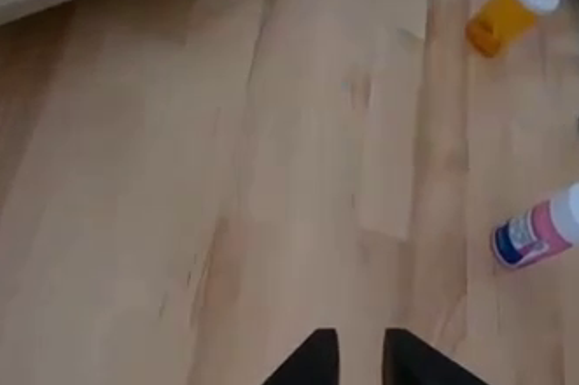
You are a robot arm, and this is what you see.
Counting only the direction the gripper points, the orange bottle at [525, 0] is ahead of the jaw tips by 39.6 cm.
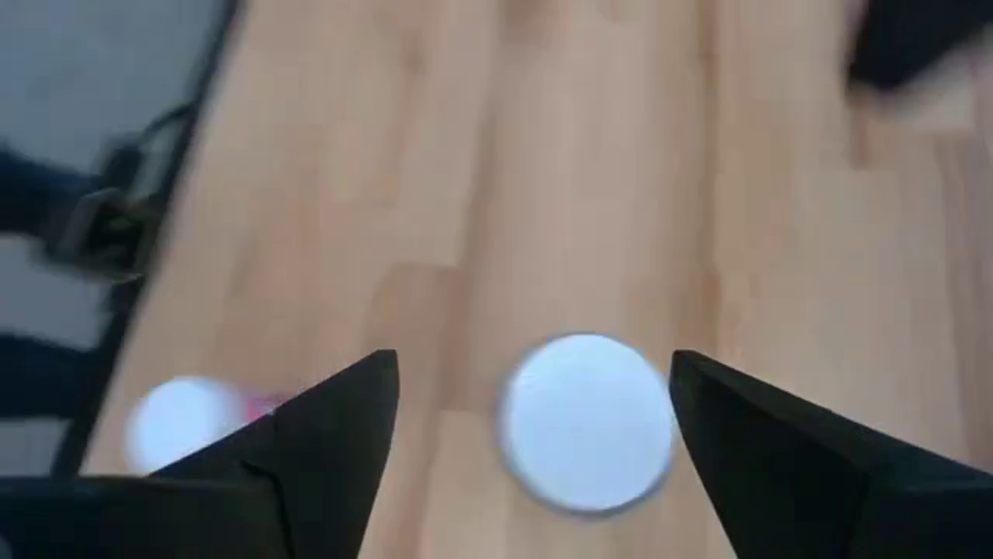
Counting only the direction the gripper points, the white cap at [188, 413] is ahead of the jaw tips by 7.5 cm.
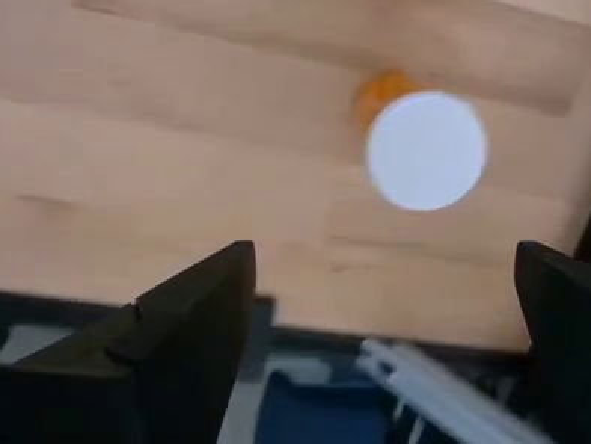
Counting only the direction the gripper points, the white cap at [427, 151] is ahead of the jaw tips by 7.4 cm.
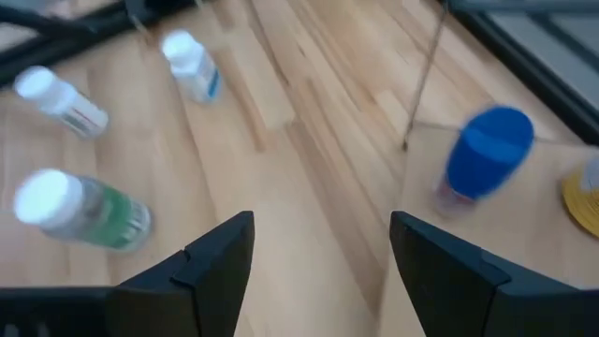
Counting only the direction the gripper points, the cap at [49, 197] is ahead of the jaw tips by 13.8 cm.
